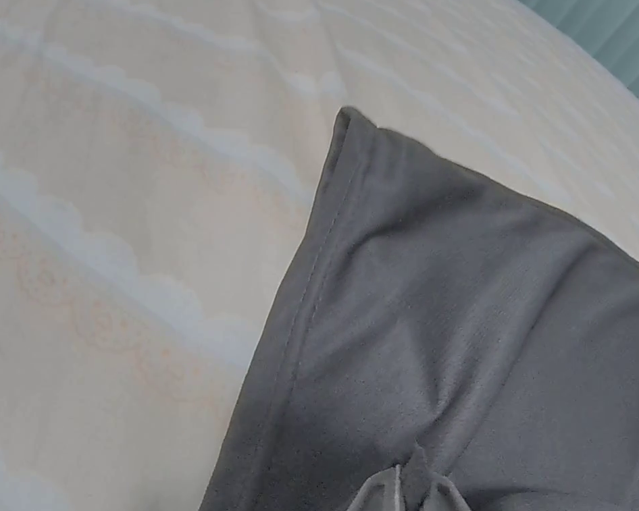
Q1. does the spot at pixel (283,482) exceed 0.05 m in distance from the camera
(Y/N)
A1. Y.

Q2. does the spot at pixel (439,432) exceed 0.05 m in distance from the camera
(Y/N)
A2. Y.

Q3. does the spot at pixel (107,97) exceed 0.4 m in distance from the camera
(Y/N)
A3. N.

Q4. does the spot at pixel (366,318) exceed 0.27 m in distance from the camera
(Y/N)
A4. N.

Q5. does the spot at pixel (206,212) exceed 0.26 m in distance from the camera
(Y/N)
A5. N.

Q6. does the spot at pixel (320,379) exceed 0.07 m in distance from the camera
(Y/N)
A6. Y.

